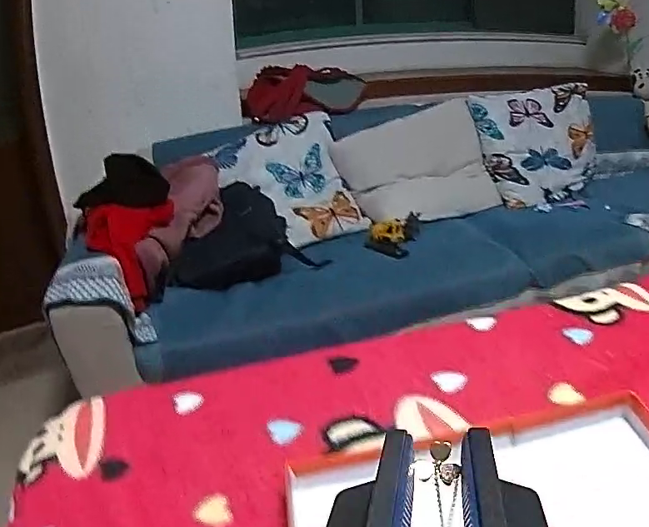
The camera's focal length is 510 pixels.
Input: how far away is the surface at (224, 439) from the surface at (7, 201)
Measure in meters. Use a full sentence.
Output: Measured in 3D, the distance from the surface at (7, 201) to the surface at (224, 439) is 1.99 meters.
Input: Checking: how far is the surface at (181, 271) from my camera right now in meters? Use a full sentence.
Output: From the viewpoint of this photo, the surface at (181, 271) is 1.45 meters away.
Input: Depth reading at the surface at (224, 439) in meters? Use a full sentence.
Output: From the viewpoint of this photo, the surface at (224, 439) is 0.46 meters away.
